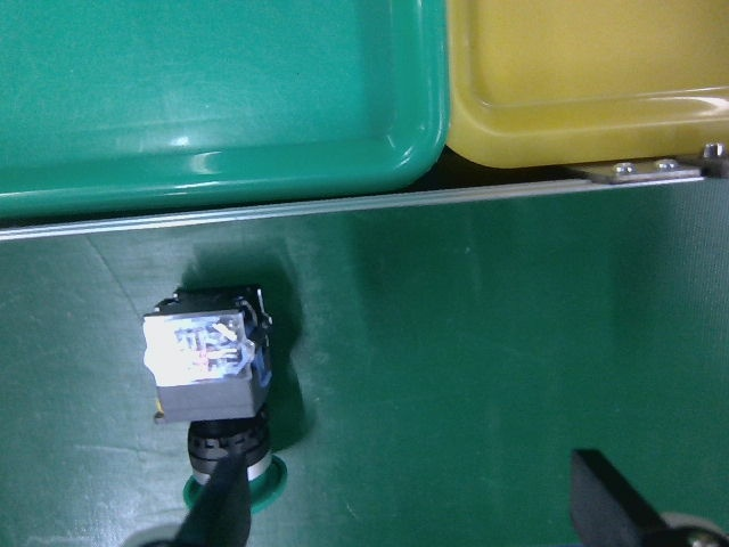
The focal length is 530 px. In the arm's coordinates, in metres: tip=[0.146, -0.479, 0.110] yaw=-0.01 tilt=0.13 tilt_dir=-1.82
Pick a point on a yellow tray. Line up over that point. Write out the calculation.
Yellow tray: at (560, 80)
Going straight down, the gripper lands at: (400, 395)
Gap right in the picture ≈ 0.073 m
Gap up in the picture ≈ 0.121 m
Picture right, in the arm's axes = (cos(yaw), sin(yaw)) = (cos(-0.01), sin(-0.01)) = (1.000, -0.010)
Picture up, in the arm's axes = (-sin(yaw), cos(yaw)) = (0.010, 1.000)
Move = gap right × picture right + gap up × picture up = 0.073 × (1.000, -0.010) + 0.121 × (0.010, 1.000) = (0.074, 0.120) m
Target = tip + move = (0.146, -0.479) + (0.074, 0.120) = (0.220, -0.359) m
Length of the move = √(0.074² + 0.120²) = 0.141 m
Already lined up (within 0.02 m)? 0.141 ≥ 0.02, so no
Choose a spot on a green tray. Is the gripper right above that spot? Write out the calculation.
Green tray: at (140, 105)
Going straight down, the gripper lands at: (400, 395)
Gap right in the picture ≈ -0.114 m
Gap up in the picture ≈ 0.114 m
Picture right, in the arm's axes = (cos(yaw), sin(yaw)) = (cos(-0.01), sin(-0.01)) = (1.000, -0.010)
Picture up, in the arm's axes = (-sin(yaw), cos(yaw)) = (0.010, 1.000)
Move = gap right × picture right + gap up × picture up = -0.114 × (1.000, -0.010) + 0.114 × (0.010, 1.000) = (-0.113, 0.115) m
Target = tip + move = (0.146, -0.479) + (-0.113, 0.115) = (0.033, -0.364) m
Length of the move = √((-0.113)² + 0.115²) = 0.161 m
Lined up (within 0.02 m)? 0.161 ≥ 0.02, so no
